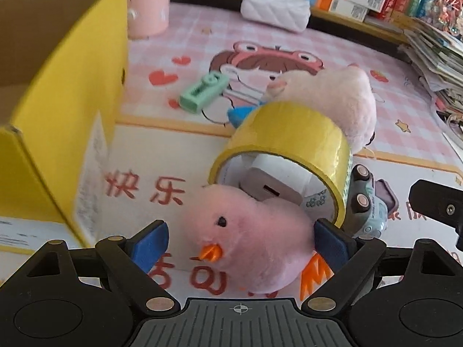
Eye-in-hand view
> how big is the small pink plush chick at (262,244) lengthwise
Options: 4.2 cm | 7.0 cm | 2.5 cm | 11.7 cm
7.0 cm
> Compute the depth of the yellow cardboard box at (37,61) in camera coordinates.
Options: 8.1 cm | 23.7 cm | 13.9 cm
23.7 cm
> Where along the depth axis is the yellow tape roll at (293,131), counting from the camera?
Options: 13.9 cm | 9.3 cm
13.9 cm
